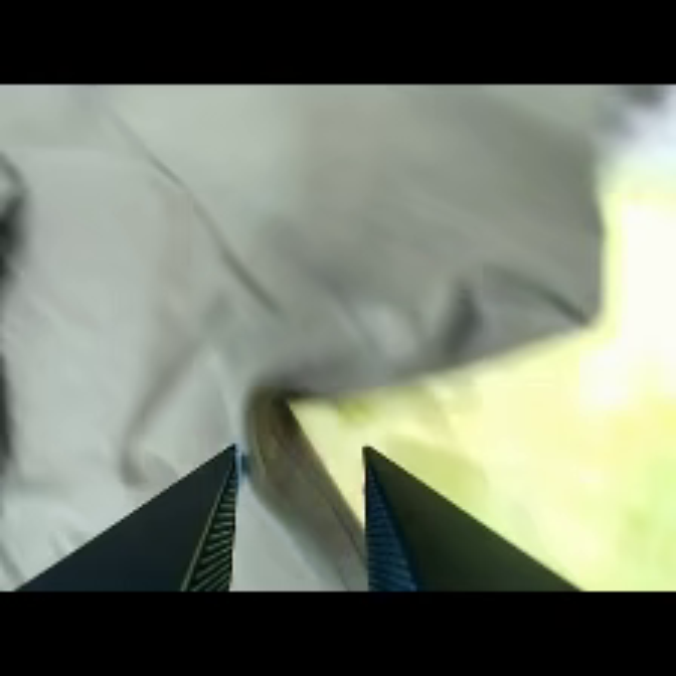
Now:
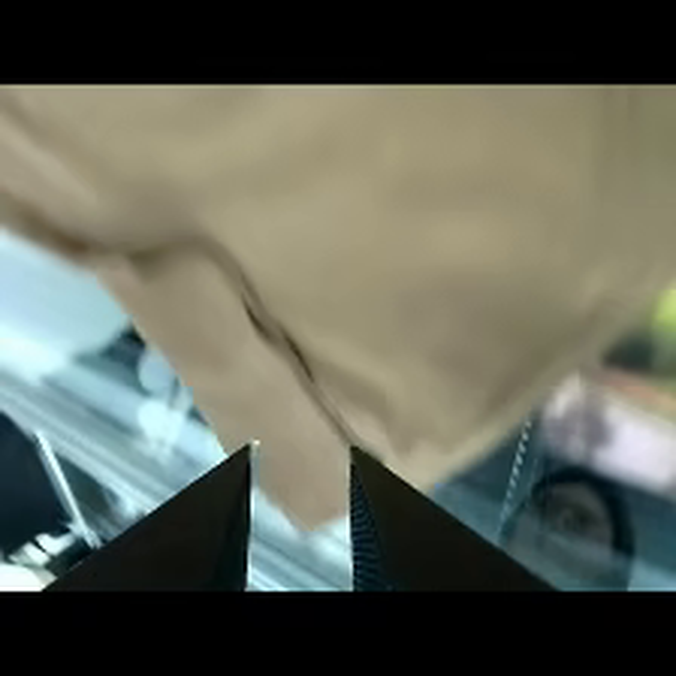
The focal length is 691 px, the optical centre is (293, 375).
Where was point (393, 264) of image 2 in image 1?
out of view
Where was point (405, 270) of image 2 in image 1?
out of view
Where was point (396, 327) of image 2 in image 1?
out of view
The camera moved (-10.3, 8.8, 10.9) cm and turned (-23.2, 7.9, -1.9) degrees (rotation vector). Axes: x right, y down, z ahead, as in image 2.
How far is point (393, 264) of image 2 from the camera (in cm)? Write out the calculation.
Same point in image 1: out of view, so can't triangulate
Estimated depth: about 32.3 cm
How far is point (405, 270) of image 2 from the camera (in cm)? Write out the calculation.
Same point in image 1: out of view, so can't triangulate
Estimated depth: about 32.1 cm
